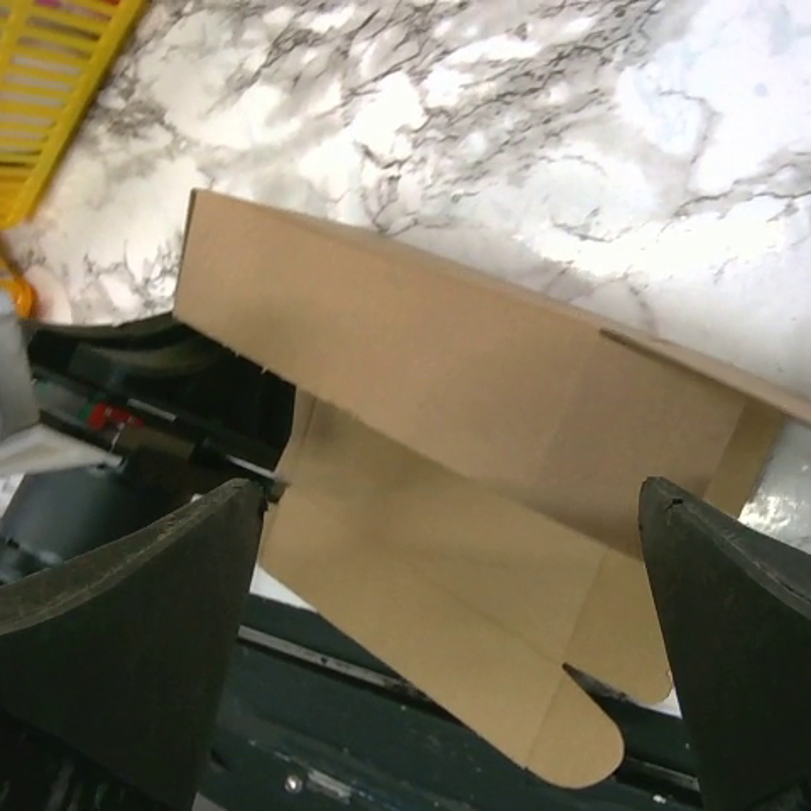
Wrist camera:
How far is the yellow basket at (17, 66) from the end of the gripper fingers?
roughly 0.414 m

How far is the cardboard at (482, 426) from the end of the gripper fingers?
roughly 0.042 m

